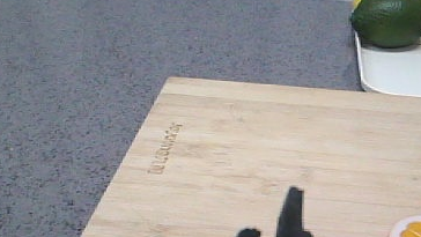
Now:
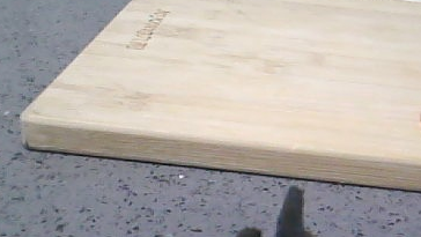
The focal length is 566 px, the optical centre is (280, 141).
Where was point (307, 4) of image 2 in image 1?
[299, 105]
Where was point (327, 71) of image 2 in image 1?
[314, 188]
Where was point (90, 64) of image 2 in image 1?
[120, 194]
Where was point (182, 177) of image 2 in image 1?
out of view
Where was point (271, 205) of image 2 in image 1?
out of view
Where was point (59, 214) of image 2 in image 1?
out of view
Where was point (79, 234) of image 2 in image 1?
out of view
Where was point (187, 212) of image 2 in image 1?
out of view
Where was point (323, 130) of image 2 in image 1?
out of view
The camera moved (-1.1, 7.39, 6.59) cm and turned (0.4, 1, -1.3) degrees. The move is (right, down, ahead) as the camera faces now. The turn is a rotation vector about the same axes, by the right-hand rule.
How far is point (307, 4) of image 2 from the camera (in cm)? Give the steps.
Match in image 1: (299, 105)
Lens distortion: small
Without the rotation = (299, 105) rotated by (-0.4, -1, 1.3) degrees = (290, 109)
Parallax in y = 109 − 4 = 105 px
Pixels from centre = 109 − 141 = -32 px
Depth = (focal length × move down − pixels from centre × move ahead) ÷ parallax = (566 × 7.39 − (-32) × 6.59) ÷ 105 = (4182.74 − (-210.88)) ÷ 105 = 4393.62 ÷ 105 = 41.8 cm
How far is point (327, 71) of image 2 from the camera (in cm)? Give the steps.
Match in image 1: (314, 188)
Lens distortion: small
Without the rotation = (314, 188) rotated by (-0.4, -1, 1.3) degrees = (303, 193)
Parallax in y = 193 − 71 = 122 px
Pixels from centre = 193 − 141 = 52 px
Depth = (focal length × move down − pixels from centre × move ahead) ÷ parallax = (566 × 7.39 − 52 × 6.59) ÷ 122 = (4182.74 − 342.68) ÷ 122 = 3840.06 ÷ 122 = 31.5 cm
